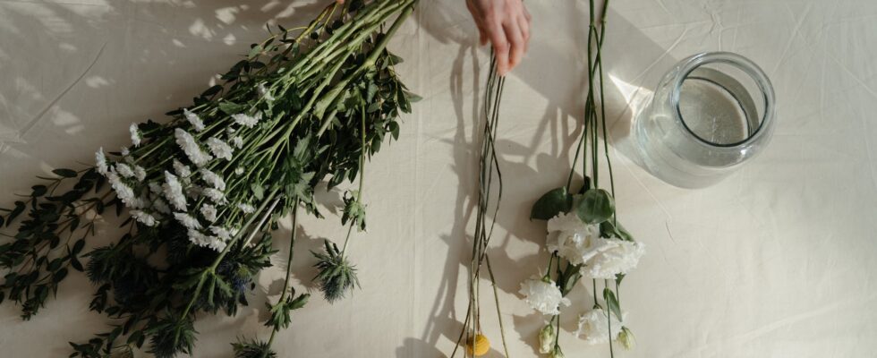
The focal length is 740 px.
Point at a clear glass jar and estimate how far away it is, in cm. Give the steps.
Position in the image: (706, 120)
Edge pixels: (649, 170), (760, 70)
Apparent size = √((760 - 649)² + (170 - 70)²) = 149 px
Real size ≈ 17.4 cm
Depth = focal length · real size / apparent size = 740 · 17.4 / 149 = 86.4 cm
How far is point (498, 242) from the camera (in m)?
0.894
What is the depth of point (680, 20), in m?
0.921
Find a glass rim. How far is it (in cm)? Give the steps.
Position in the image: (739, 65)
Edge pixels: (680, 67), (773, 116)
Apparent size = √((773 - 680)² + (116 - 67)²) = 105 px
Real size ≈ 11.8 cm
Depth = focal length · real size / apparent size = 740 · 11.8 / 105 = 83.2 cm
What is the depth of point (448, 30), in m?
0.908
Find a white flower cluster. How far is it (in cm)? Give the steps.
Position in the image: (183, 180)
Edge pixels: (116, 194), (243, 169)
Apparent size = √((243 - 116)² + (194 - 169)²) = 129 px
Real size ≈ 12.9 cm
Depth = focal length · real size / apparent size = 740 · 12.9 / 129 = 74.0 cm
